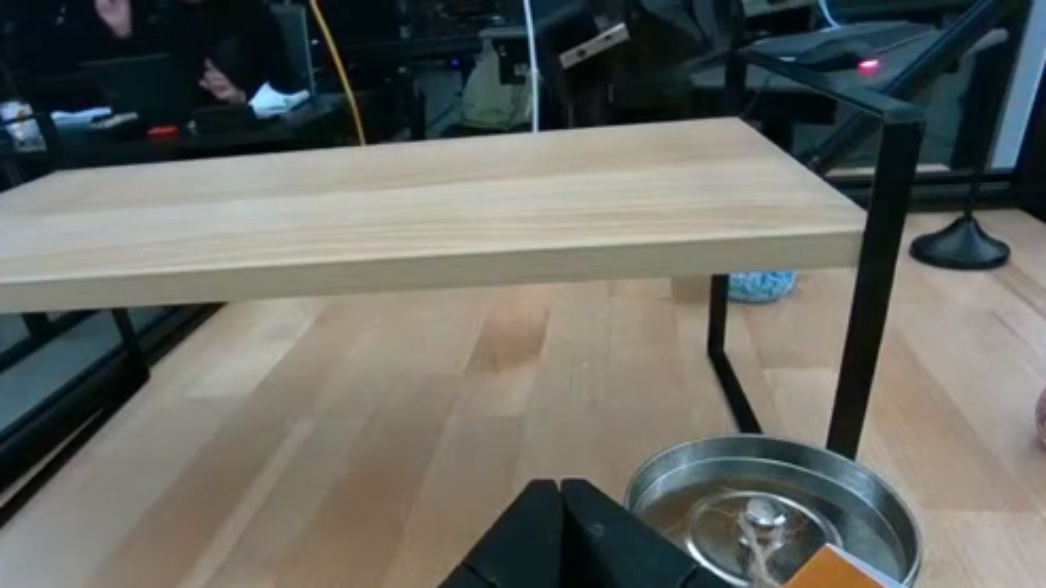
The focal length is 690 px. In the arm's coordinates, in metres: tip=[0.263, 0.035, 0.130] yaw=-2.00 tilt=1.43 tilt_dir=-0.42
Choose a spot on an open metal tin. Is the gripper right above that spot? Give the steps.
Open metal tin: at (771, 510)
Spot straight below the gripper: below the picture
Offset right in the picture ≈ 0.067 m
Offset up in the picture ≈ 0.075 m
Picture right, in the arm's axes = (cos(yaw), sin(yaw)) = (cos(-2.00), sin(-2.00)) = (-0.416, -0.909)
Picture up, in the arm's axes = (-sin(yaw), cos(yaw)) = (0.909, -0.416)
Move = offset right · picture right + offset up · picture up = 0.067 · (-0.416, -0.909) + 0.075 · (0.909, -0.416) = (0.040, -0.092) m
Target = tip + move = (0.263, 0.035) + (0.040, -0.092) = (0.303, -0.057) m
Length of the move = √(0.040² + (-0.092)²) = 0.100 m
Lined up (within 0.02 m)? 0.100 ≥ 0.02, so no
